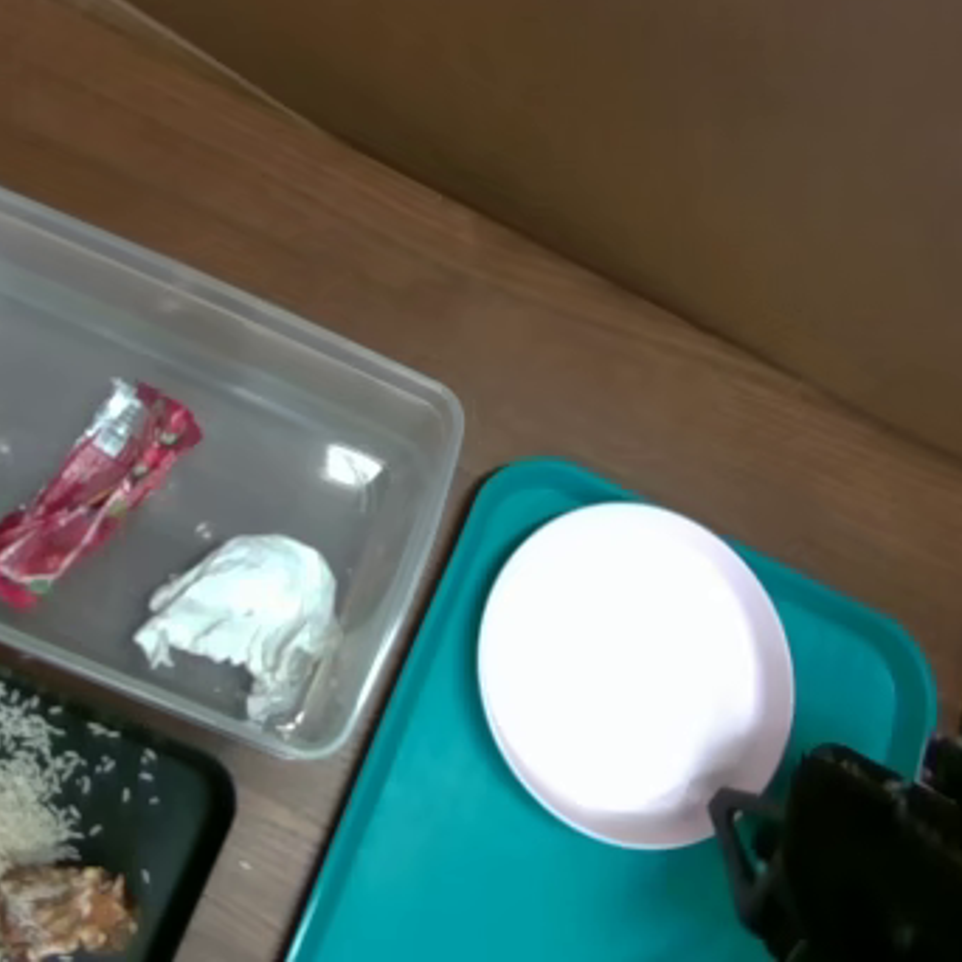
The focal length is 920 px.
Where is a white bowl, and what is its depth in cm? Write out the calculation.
Position in the image: (637, 676)
Opposite edges: (525, 783), (744, 564)
Apparent span = √((744 − 525)² + (783 − 564)²) = 310 px
Real span ≈ 18.3 cm
Distance from the camera = focal length × real span / apparent span = 920 × 18.3 / 310 = 54.3 cm
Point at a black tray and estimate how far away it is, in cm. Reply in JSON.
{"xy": [156, 803], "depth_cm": 46.1}
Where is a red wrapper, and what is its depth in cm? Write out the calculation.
Position in the image: (142, 431)
Opposite edges: (0, 595), (167, 398)
Apparent span = √((167 − 0)² + (595 − 398)²) = 258 px
Real span ≈ 13.0 cm
Distance from the camera = focal length × real span / apparent span = 920 × 13.0 / 258 = 46.4 cm
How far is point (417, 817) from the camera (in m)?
0.48
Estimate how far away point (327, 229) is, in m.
0.58
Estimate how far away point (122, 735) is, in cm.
46.7
